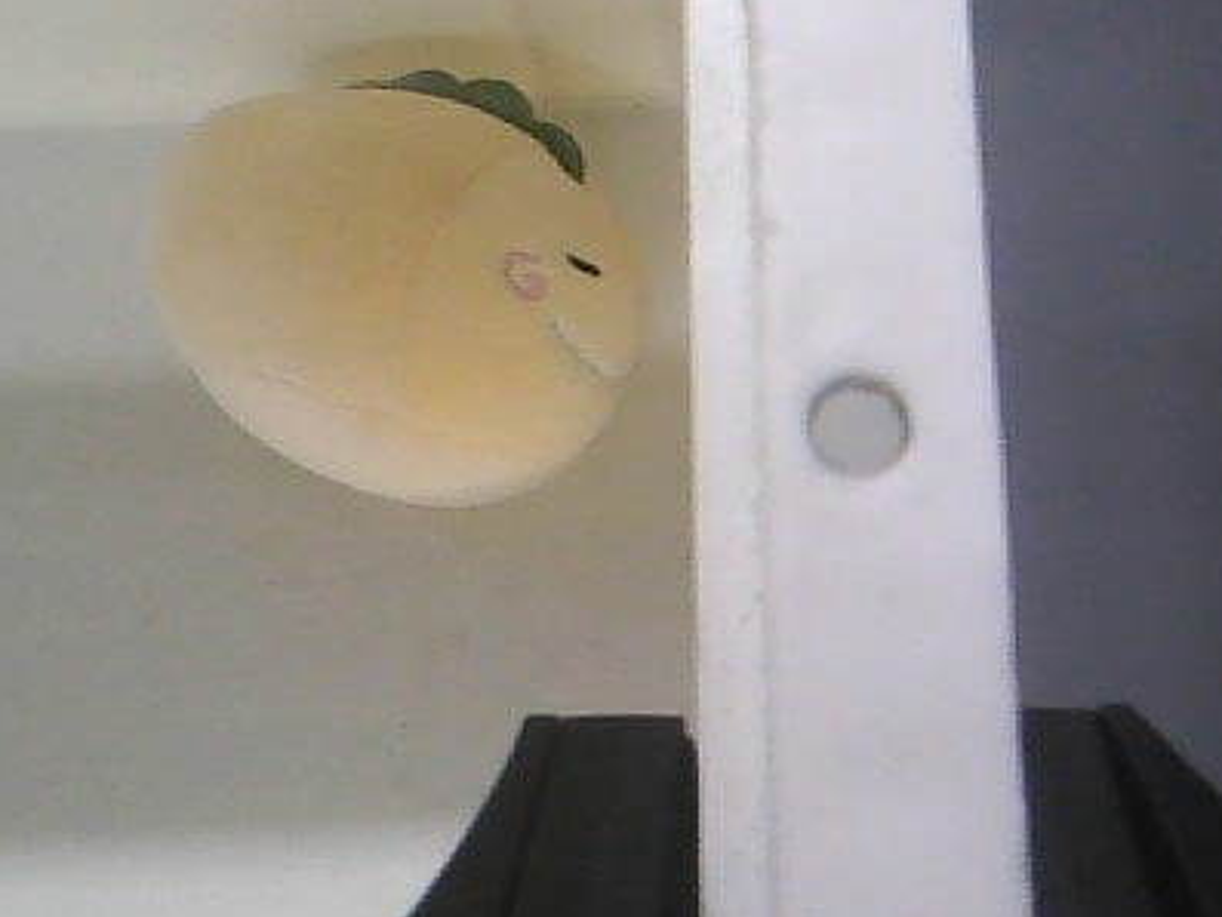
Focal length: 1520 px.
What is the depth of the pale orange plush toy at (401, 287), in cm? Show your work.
Physical span ≈ 8.6 cm
Endpoints: (158, 287), (638, 287)
Span in pixels = 638 - 158 = 480 px
Depth = focal length * physical span / span in pixels = 1520 * 8.6 / 480 = 27.2 cm
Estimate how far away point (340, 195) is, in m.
0.270
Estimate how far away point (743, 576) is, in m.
0.087
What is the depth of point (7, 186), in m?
0.341
